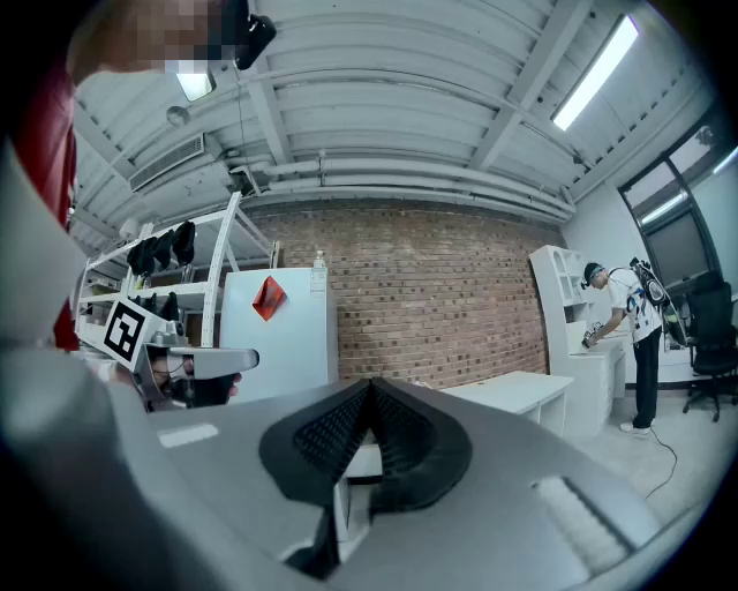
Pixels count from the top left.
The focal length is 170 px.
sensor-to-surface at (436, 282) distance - 1.42 meters
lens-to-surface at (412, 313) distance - 1.34 meters
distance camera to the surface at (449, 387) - 1.21 meters
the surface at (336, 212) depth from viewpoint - 1.55 meters
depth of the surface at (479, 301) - 1.40 meters
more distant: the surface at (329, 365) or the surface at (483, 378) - the surface at (483, 378)
